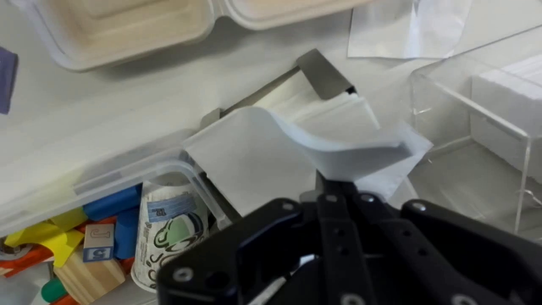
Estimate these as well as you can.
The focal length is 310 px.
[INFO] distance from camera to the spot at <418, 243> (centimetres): 9.2
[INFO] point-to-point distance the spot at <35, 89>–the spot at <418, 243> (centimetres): 34.7
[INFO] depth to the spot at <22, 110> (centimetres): 30.3
